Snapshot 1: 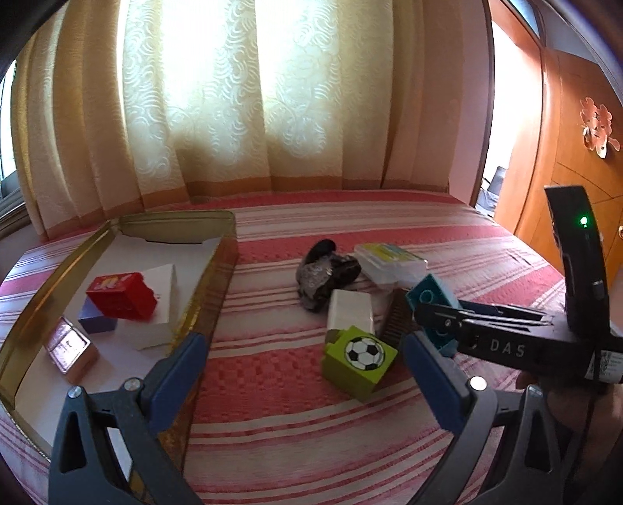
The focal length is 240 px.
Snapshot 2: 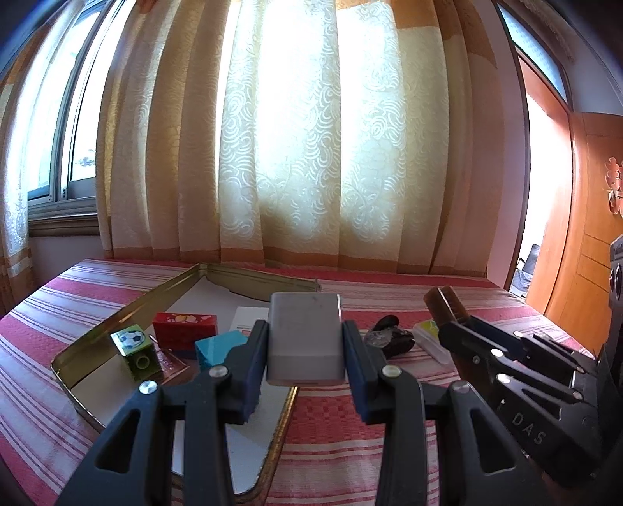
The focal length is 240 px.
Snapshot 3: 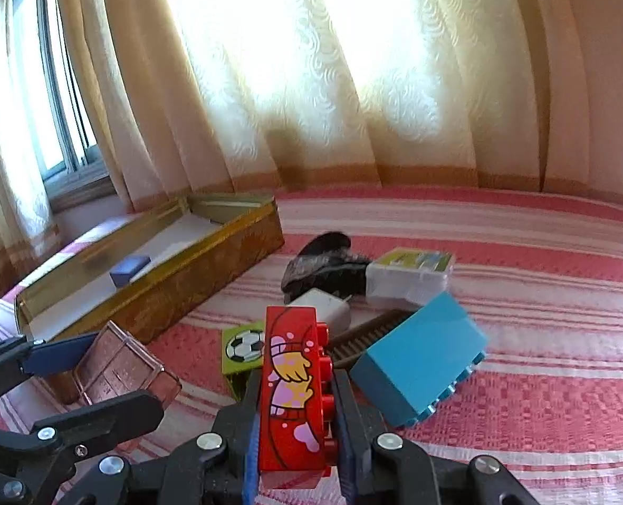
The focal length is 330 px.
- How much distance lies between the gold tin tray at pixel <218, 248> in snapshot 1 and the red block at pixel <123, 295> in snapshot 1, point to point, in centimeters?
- 9.3 centimetres
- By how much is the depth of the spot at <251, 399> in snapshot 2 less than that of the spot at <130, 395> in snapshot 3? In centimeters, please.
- 2.5 centimetres
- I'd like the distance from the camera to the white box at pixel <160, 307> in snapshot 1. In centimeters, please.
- 16.0 centimetres
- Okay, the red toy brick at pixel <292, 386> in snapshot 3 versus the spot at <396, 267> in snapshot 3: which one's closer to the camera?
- the red toy brick at pixel <292, 386> in snapshot 3
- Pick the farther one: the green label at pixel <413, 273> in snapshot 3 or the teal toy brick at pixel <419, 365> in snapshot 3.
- the green label
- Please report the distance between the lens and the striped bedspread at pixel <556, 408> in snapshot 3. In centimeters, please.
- 12.5 centimetres
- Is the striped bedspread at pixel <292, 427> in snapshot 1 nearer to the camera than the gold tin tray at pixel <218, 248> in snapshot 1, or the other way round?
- the striped bedspread
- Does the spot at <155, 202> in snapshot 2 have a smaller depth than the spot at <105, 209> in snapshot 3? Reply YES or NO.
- YES
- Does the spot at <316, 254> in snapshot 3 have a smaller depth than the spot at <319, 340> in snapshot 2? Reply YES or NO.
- NO
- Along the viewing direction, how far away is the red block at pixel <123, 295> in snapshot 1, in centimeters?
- 12.6 centimetres
